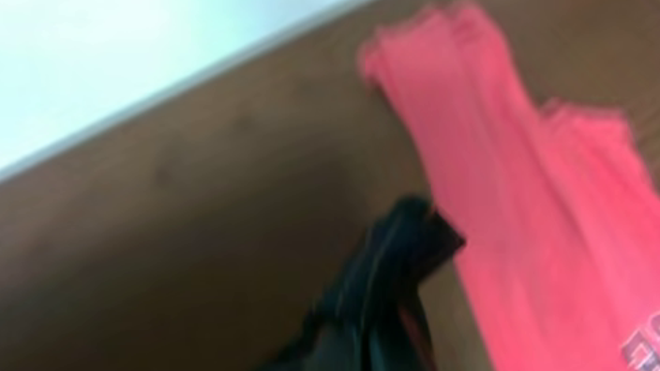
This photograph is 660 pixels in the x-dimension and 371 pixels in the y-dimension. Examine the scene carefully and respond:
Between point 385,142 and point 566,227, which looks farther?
point 385,142

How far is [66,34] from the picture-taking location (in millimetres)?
408

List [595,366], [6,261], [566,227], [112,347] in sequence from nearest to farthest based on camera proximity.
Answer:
[595,366] < [566,227] < [112,347] < [6,261]

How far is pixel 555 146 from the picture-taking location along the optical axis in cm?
38.0

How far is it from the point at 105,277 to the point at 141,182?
95 mm

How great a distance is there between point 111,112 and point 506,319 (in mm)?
447

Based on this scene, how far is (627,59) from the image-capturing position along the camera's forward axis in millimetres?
407

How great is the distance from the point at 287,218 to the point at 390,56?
19.4cm

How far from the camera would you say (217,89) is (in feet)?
1.579

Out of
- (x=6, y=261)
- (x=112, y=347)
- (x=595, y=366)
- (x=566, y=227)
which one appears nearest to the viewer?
(x=595, y=366)

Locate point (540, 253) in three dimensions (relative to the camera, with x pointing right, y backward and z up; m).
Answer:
(0.172, -0.350, -0.055)

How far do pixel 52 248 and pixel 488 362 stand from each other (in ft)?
1.344

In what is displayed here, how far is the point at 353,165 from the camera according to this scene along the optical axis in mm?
421

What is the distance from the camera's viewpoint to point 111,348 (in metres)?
0.399

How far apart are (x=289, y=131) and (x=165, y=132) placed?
0.133 meters

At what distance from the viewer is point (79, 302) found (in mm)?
420

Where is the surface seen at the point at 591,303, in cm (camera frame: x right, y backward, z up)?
(20.1, -32.9, -9.1)

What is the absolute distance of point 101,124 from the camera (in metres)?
0.492

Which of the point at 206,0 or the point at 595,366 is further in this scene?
the point at 206,0

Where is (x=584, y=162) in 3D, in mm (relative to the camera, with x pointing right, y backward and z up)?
(223, -371, 20)

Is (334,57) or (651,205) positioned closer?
(651,205)

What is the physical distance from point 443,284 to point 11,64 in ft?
1.403

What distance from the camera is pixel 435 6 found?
18.52 inches
